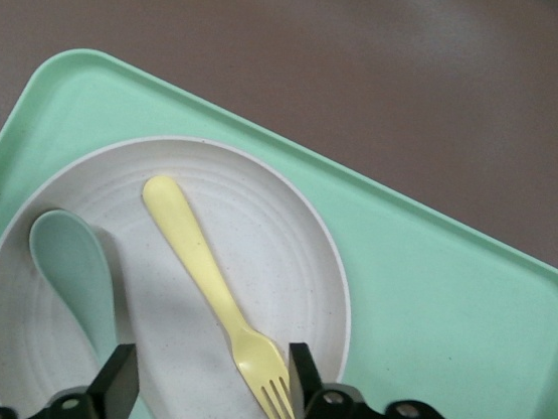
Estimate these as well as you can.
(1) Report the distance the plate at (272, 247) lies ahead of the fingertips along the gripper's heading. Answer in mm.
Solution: Something like 80 mm.
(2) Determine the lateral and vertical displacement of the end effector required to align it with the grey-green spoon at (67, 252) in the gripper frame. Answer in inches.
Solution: It's 3.2 in to the left and 1.4 in up.
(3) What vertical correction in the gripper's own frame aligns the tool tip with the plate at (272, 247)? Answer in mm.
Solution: For the arm to point straight at the plate at (272, 247), its up/down shift in the end effector's frame is 34 mm up.
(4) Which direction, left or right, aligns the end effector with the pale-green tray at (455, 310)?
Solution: Pretty sure it's right.
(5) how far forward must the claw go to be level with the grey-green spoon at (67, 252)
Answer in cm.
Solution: 5.4 cm.
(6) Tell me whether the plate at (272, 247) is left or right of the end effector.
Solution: Should be right.
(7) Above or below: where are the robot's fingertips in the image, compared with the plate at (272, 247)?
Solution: The robot's fingertips appear below the plate at (272, 247) in the image.
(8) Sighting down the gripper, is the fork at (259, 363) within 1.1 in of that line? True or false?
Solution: false
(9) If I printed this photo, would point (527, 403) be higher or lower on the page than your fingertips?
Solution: Point (527, 403) is lower in the photo.
